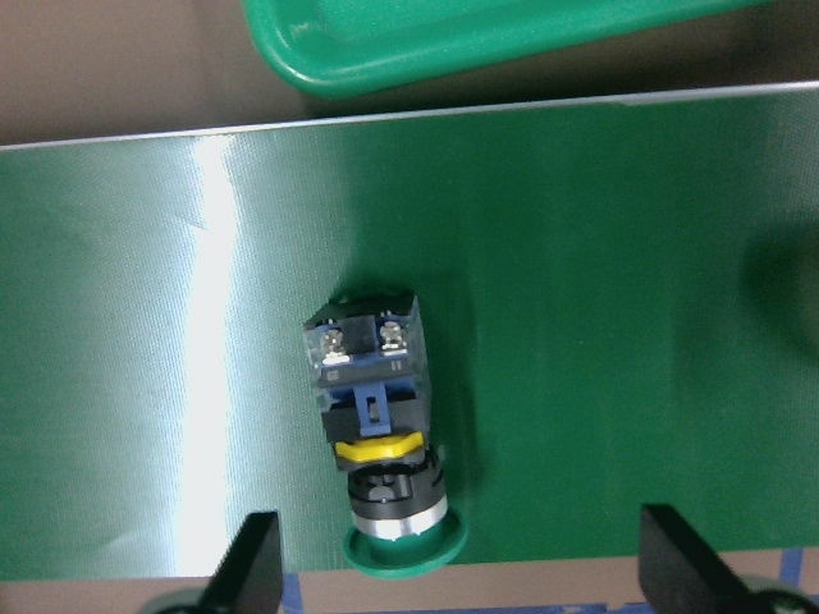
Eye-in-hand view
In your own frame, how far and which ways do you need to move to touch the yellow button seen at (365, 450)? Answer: 1.0 in left, 0.7 in up and 0.2 in forward.
